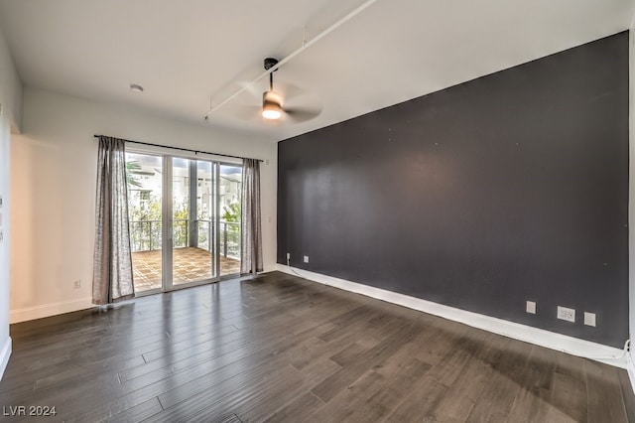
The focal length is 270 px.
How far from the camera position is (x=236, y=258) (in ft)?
17.1

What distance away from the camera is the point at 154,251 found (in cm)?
428

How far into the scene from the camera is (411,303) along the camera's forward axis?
11.9ft

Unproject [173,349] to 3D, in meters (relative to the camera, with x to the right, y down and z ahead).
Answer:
(-1.38, 1.31, 2.54)

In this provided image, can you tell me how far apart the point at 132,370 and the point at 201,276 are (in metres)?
2.64

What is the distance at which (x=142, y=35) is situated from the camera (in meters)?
2.27

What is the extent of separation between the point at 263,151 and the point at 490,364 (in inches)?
191

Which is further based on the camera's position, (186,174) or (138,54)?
(186,174)

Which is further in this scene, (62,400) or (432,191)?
(432,191)

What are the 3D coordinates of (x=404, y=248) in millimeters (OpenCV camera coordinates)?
(1210, 519, 3709)

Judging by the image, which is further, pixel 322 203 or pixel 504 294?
pixel 322 203

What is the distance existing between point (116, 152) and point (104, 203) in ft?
2.36

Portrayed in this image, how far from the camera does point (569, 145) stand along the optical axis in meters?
2.50

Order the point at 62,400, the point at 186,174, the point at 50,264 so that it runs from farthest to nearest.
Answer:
the point at 186,174, the point at 50,264, the point at 62,400

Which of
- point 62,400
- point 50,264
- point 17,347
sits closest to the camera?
point 62,400

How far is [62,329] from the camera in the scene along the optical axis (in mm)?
2936

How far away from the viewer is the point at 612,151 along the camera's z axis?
7.50 feet

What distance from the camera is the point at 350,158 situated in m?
4.41

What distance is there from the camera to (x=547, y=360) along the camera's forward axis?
2363 millimetres

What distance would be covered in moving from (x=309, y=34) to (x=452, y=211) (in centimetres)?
249

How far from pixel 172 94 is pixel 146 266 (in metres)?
2.68

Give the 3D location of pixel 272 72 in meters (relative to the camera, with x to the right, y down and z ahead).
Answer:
(-0.48, -1.46, 2.81)

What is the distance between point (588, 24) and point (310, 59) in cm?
233
